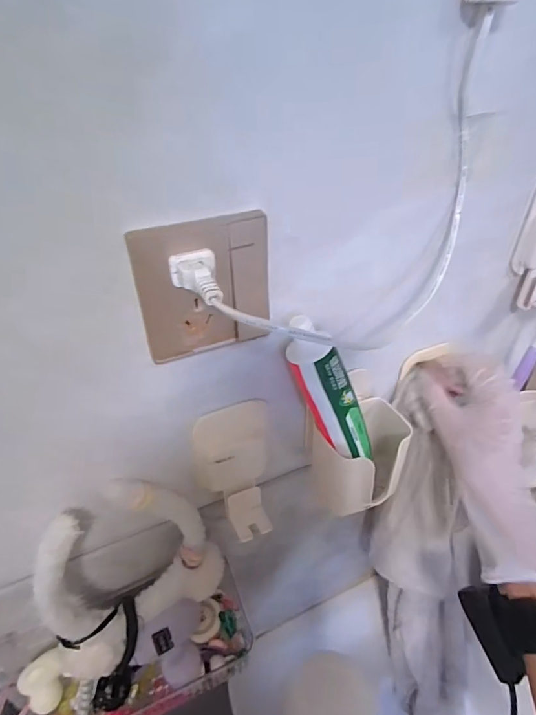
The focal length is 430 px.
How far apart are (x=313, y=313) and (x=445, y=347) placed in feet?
0.544

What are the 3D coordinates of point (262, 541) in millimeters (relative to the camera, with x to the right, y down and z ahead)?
(-6, 208, 491)

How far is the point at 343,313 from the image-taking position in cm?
34.8

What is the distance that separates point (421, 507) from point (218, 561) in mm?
229

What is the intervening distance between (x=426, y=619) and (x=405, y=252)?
49.5cm

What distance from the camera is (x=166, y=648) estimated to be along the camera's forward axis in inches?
15.35

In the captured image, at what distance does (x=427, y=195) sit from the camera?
31.6cm

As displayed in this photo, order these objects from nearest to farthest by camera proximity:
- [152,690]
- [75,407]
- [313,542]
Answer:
[75,407], [152,690], [313,542]

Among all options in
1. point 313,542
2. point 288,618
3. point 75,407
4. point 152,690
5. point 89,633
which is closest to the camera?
point 75,407

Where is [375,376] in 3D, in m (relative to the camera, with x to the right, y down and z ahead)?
(0.102, 0.018, 0.410)

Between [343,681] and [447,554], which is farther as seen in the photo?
[447,554]

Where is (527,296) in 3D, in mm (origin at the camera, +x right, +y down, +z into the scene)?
(250, -59, 421)

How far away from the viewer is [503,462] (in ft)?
1.194

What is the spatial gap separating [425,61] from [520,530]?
1.131ft

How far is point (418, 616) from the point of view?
1.843 feet

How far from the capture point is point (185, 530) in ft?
1.285

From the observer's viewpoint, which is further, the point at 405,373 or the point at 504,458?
the point at 405,373

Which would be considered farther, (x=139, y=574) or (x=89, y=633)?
(x=139, y=574)

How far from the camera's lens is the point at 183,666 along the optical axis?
396mm

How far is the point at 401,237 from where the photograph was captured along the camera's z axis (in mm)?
329

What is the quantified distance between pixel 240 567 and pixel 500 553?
26.2 cm

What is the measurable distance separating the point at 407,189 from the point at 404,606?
1.724 ft

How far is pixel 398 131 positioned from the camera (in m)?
0.284
